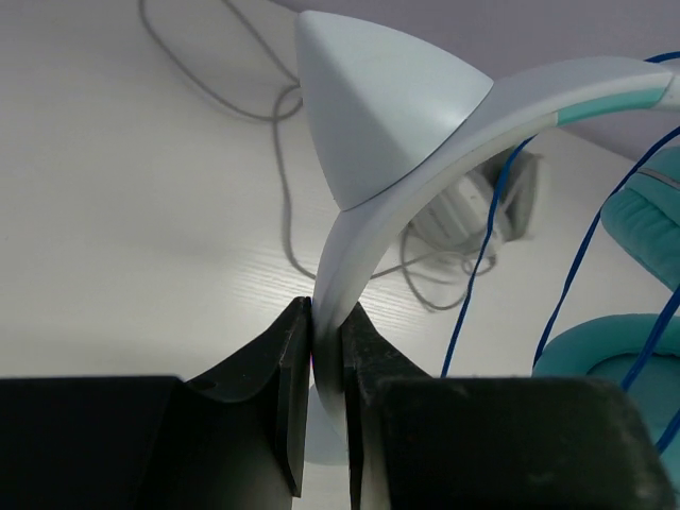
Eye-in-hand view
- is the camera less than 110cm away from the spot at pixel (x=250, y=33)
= Yes.
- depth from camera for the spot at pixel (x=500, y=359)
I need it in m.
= 0.495
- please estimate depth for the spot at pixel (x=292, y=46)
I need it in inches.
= 19.0
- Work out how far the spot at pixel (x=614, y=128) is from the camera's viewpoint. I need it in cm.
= 61.9
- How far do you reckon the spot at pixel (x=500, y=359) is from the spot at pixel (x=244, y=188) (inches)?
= 13.9
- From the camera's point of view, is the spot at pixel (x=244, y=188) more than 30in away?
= No.
